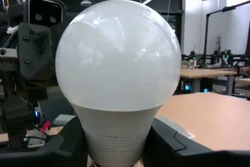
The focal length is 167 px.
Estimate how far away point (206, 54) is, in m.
3.392
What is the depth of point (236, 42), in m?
3.079
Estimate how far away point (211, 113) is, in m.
0.762
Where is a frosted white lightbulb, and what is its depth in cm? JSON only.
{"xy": [117, 77], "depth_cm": 6.0}
